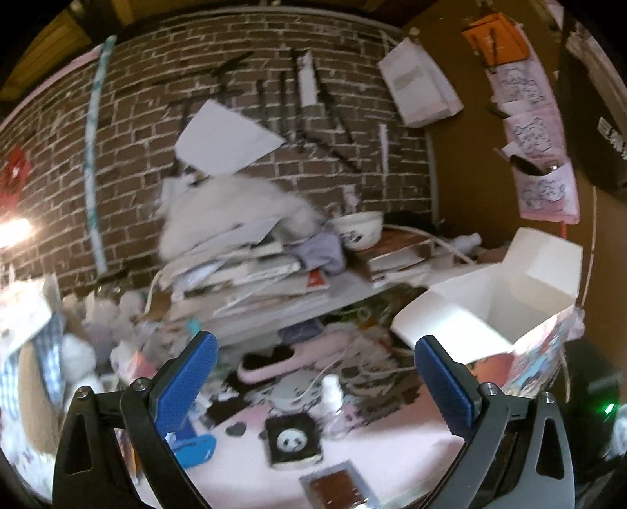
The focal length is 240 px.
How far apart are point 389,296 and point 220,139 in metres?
0.613

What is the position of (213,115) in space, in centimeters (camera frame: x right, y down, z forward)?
(-29.2, -44.5, 56.3)

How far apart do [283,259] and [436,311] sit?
0.974 feet

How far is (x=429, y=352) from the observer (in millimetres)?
93

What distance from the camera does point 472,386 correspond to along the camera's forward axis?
0.209 feet

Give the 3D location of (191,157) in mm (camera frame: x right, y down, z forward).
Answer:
(-348, -312, 576)

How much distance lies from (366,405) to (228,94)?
0.829 meters

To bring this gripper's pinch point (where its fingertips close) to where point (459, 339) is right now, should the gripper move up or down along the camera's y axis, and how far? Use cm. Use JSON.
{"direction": "down", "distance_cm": 3.0}

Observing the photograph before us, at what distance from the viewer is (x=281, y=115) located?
2.063ft

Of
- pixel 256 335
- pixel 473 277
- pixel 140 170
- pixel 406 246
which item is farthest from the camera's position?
pixel 140 170

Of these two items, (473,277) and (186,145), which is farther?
(186,145)

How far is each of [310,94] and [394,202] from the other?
18.56 inches

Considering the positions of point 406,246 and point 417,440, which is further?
point 406,246

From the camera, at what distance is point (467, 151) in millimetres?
590

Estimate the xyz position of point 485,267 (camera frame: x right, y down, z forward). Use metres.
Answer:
(0.251, 0.000, 0.288)

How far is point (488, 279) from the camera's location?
294 mm

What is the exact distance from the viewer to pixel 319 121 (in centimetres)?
66.6

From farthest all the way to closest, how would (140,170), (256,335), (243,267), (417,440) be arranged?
(140,170), (243,267), (256,335), (417,440)

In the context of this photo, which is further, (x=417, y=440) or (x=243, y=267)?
(x=243, y=267)

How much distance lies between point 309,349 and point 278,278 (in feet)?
0.455

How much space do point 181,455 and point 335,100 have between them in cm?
94.2

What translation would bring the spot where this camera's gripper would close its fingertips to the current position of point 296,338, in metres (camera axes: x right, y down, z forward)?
(-0.029, 0.089, 0.272)

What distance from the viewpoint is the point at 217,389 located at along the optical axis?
31.9 cm

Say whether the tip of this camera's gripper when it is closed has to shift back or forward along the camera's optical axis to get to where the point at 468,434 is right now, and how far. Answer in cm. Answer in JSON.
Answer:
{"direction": "back", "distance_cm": 7.9}

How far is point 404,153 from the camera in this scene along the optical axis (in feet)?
2.541

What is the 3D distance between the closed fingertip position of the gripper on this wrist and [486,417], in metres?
0.098

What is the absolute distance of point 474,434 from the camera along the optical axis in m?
0.046
